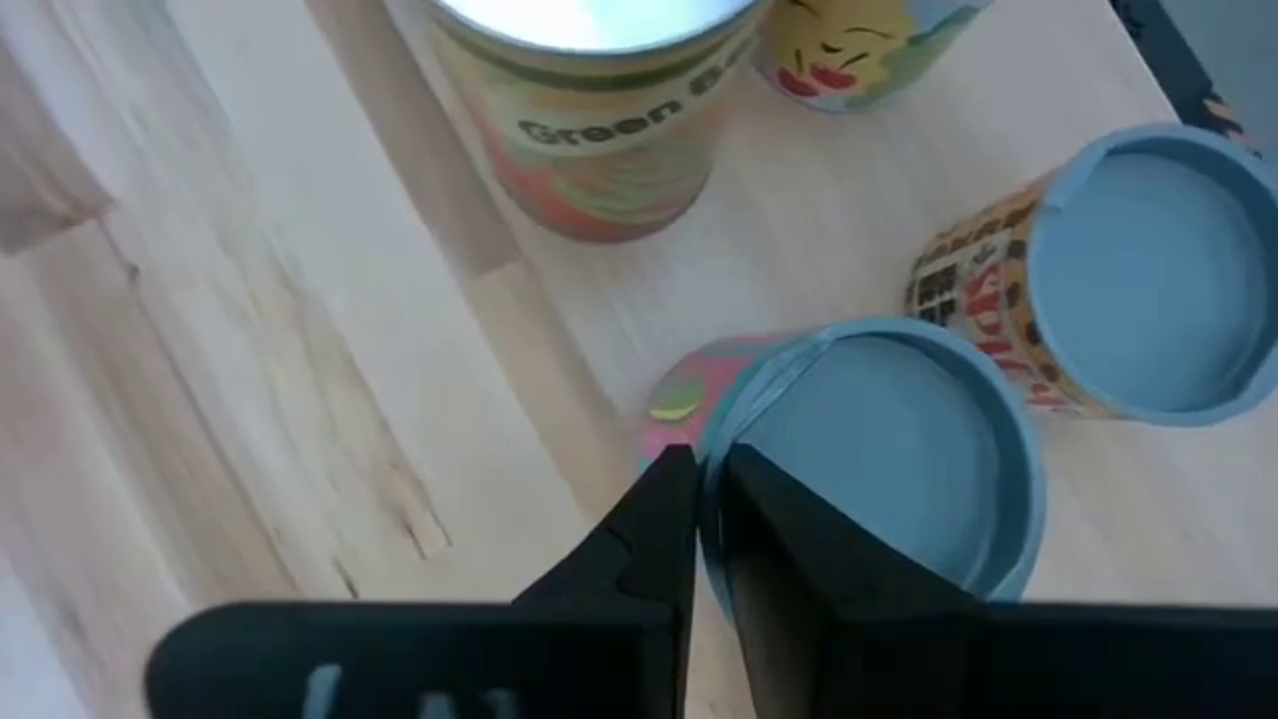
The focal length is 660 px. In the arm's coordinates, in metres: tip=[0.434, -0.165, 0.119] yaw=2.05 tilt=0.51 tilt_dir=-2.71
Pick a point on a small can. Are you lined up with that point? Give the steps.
Small can: at (588, 78)
Spot straight below the gripper: (711, 477)
Error right in the picture ~ -0.021 m
Error up in the picture ~ 0.058 m
Picture right, in the arm's axes = (cos(yaw), sin(yaw)) = (cos(2.05), sin(2.05)) = (-0.461, 0.887)
Picture up, in the arm's axes = (-sin(yaw), cos(yaw)) = (-0.887, -0.461)
Move = error right * picture right + error up * picture up = -0.021 * (-0.461, 0.887) + 0.058 * (-0.887, -0.461) = (-0.042, -0.045) m
New position = tip + move = (0.434, -0.165) + (-0.042, -0.045) = (0.392, -0.210) m
Length of the move = sqrt((-0.042)**2 + (-0.045)**2) = 0.062 m
Lined up (within 0.02 m)? 0.062 >= 0.02, so no
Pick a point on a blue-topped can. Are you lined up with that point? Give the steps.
Blue-topped can: at (1103, 278)
Spot straight below the gripper: (711, 477)
Error right in the picture ~ 0.088 m
Error up in the picture ~ 0.042 m
Picture right, in the arm's axes = (cos(yaw), sin(yaw)) = (cos(2.05), sin(2.05)) = (-0.461, 0.887)
Picture up, in the arm's axes = (-sin(yaw), cos(yaw)) = (-0.887, -0.461)
Move = error right * picture right + error up * picture up = 0.088 * (-0.461, 0.887) + 0.042 * (-0.887, -0.461) = (-0.078, 0.059) m
New position = tip + move = (0.434, -0.165) + (-0.078, 0.059) = (0.356, -0.106) m
Length of the move = sqrt((-0.078)**2 + 0.059**2) = 0.098 m
Lined up (within 0.02 m)? 0.098 >= 0.02, so no
